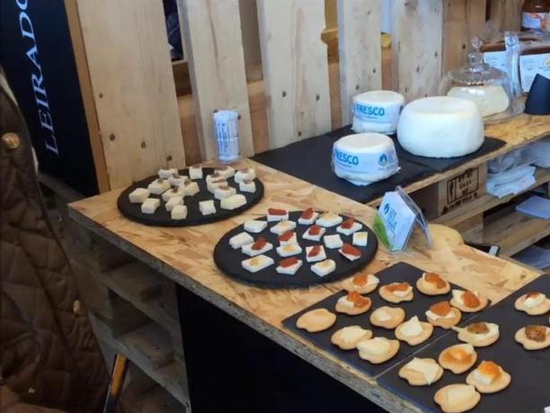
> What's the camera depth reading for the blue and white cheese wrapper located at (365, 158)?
approx. 224 centimetres
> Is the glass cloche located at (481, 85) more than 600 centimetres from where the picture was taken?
no
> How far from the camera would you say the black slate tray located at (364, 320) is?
approx. 183 centimetres
